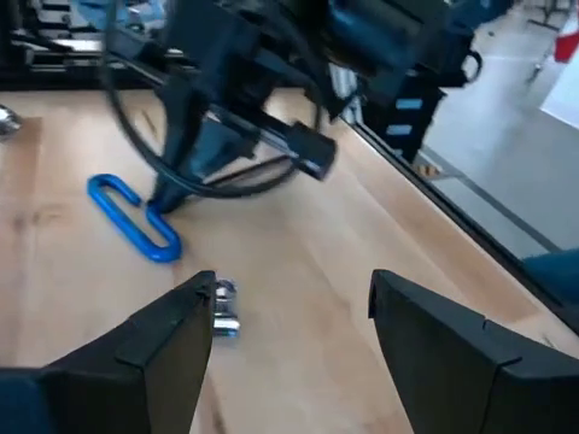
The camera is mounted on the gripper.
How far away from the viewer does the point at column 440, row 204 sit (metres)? 0.356
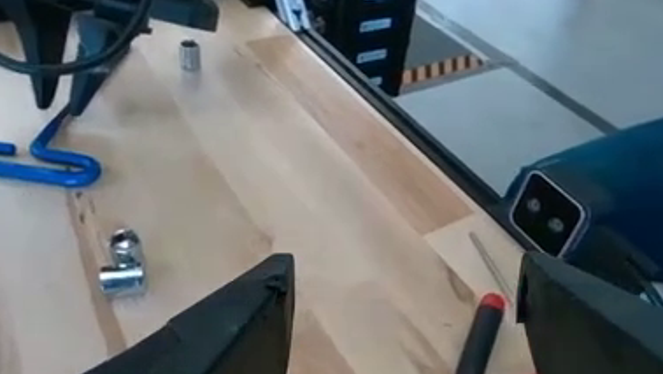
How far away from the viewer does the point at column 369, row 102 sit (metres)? 0.464
